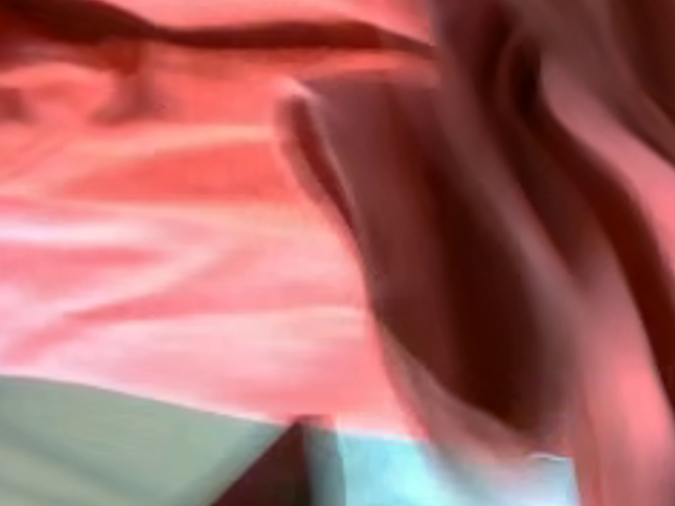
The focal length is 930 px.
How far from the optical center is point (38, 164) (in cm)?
15.2

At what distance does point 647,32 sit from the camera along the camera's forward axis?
11.3 centimetres

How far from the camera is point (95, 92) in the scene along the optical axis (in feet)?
0.47

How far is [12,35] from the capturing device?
0.15m

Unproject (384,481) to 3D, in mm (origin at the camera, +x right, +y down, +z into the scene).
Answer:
(11, 50, 211)

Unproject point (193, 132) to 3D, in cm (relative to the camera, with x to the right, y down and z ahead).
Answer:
(-2.1, -1.8, 14.1)

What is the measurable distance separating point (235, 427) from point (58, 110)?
0.313 feet

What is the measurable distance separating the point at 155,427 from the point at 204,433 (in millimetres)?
12

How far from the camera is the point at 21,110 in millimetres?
149

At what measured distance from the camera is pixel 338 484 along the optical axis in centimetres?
21.7

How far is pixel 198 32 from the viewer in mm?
137

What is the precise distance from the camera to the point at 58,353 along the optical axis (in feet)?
0.69

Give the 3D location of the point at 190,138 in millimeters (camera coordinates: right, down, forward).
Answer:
(-21, -17, 142)

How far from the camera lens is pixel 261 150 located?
0.461ft
